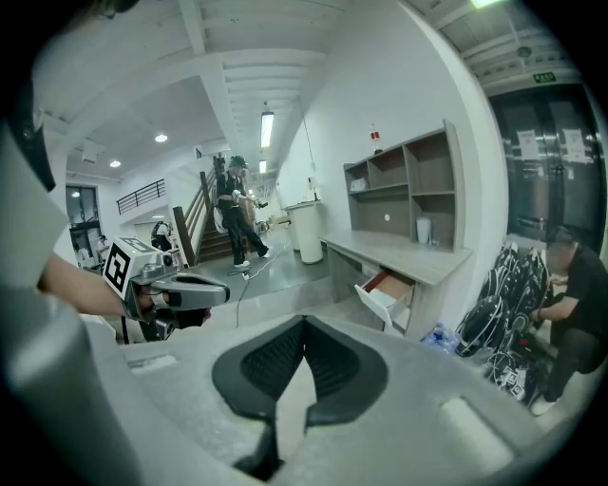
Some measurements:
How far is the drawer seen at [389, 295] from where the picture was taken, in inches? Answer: 22.4in
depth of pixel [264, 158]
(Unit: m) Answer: 3.963m
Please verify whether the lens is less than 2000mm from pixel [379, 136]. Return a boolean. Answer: true
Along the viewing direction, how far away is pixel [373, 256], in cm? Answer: 65.3cm
